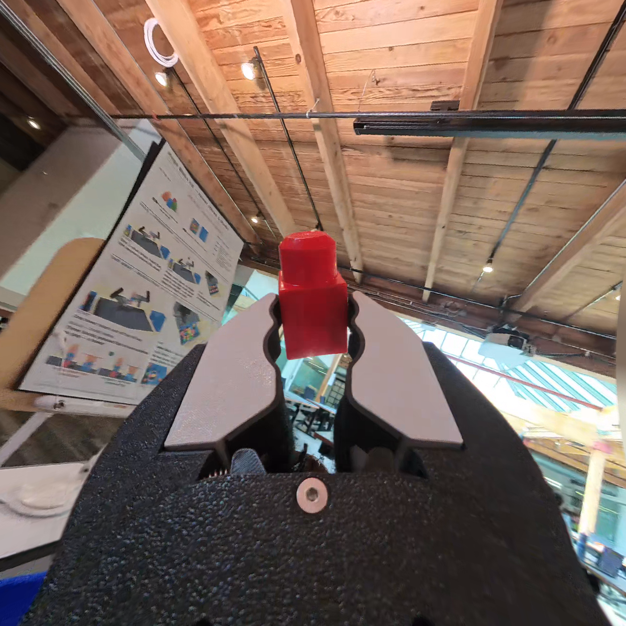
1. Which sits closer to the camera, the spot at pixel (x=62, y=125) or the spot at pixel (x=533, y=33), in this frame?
the spot at pixel (x=533, y=33)
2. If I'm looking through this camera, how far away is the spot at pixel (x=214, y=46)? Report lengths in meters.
approximately 2.51m
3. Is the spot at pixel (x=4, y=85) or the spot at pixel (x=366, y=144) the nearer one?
the spot at pixel (x=366, y=144)
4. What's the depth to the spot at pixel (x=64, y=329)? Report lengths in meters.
approximately 0.34m
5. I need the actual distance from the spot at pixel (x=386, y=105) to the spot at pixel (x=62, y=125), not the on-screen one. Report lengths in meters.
approximately 5.83m
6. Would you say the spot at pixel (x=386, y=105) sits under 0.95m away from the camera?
no
